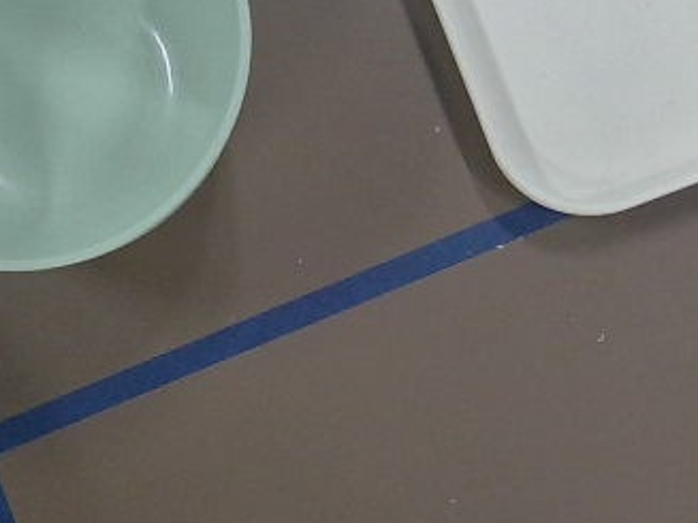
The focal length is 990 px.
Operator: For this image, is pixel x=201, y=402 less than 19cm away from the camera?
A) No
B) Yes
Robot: A
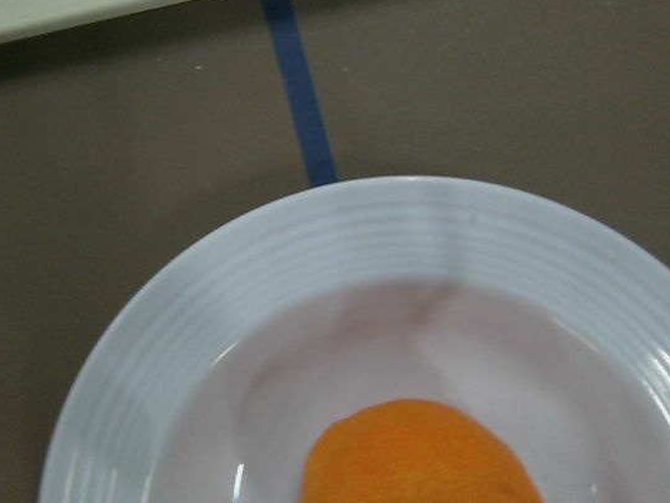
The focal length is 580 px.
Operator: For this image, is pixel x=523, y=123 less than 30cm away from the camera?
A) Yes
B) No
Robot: A
